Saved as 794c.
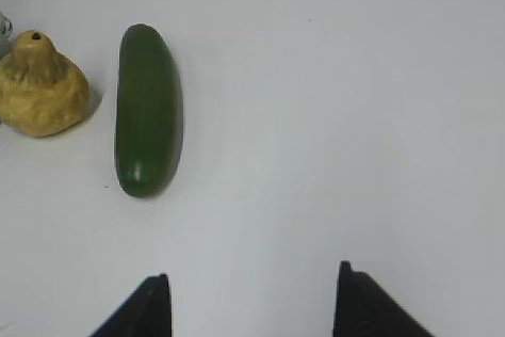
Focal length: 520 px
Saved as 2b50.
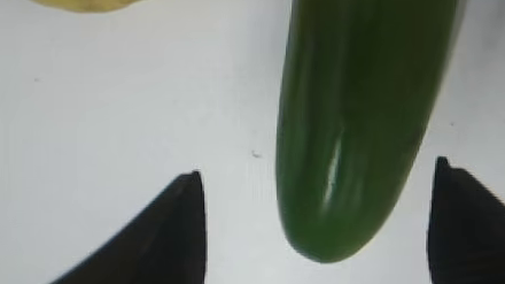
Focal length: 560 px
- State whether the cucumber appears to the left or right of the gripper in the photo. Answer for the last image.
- right
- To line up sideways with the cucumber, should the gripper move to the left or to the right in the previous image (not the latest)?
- left
